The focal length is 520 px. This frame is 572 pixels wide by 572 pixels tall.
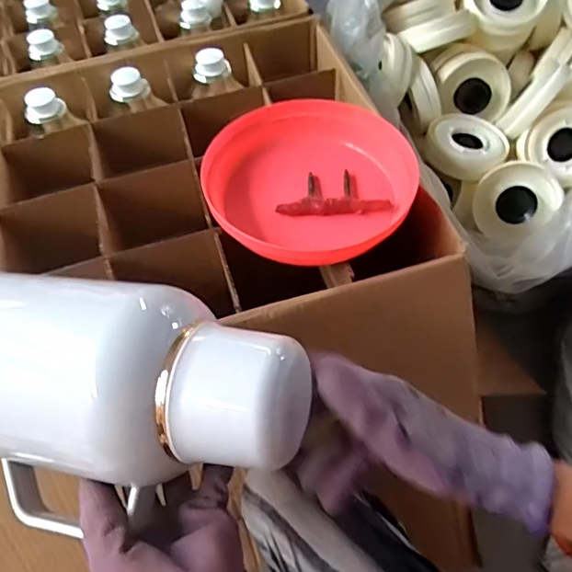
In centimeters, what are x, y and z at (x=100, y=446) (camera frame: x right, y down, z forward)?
(-10.9, 9.4, 30.6)

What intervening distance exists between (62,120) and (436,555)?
0.831 metres

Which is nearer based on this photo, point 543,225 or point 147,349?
point 147,349

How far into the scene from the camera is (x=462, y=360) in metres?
0.585

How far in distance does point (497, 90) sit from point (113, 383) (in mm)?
885

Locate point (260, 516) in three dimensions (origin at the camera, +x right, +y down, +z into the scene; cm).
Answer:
(-2.3, 20.5, 46.4)

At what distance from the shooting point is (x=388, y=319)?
57.4 cm

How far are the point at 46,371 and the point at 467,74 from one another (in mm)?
884

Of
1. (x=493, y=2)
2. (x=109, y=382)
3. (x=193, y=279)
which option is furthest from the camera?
(x=493, y=2)

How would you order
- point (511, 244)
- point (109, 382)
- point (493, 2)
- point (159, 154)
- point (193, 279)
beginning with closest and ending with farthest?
point (109, 382) < point (193, 279) < point (159, 154) < point (511, 244) < point (493, 2)

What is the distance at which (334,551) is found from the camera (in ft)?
1.447

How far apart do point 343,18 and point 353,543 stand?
31.45 inches

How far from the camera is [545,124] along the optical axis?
847 mm

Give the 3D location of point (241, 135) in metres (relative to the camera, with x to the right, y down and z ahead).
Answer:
(-0.051, -0.173, 0.597)

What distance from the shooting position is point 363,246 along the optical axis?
54.1cm

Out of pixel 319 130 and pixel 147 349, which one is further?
pixel 319 130

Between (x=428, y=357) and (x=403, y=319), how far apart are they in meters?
0.054

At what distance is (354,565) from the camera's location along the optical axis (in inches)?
17.27

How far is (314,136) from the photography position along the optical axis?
62.0cm

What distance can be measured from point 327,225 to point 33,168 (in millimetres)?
420

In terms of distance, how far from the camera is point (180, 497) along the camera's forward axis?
1.190 ft

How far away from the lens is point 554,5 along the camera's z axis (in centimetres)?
92.7
